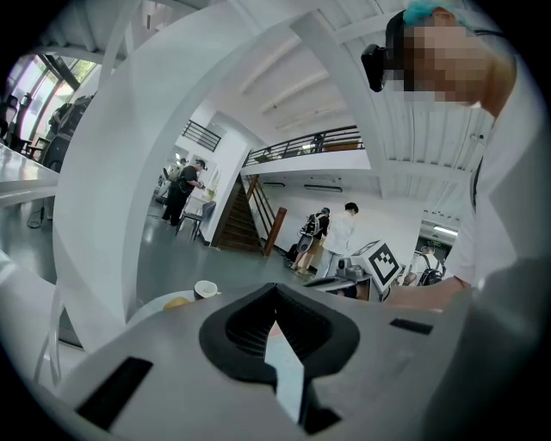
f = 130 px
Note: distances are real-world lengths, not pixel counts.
| est. distance point (375,284) to point (234,227) | 3.2 metres |
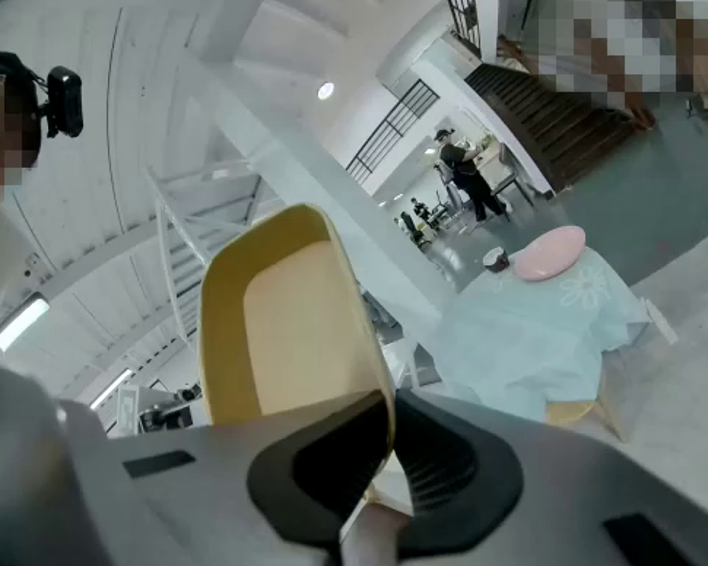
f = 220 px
| est. distance point (516,199) to point (266,146) | 3.3 metres |
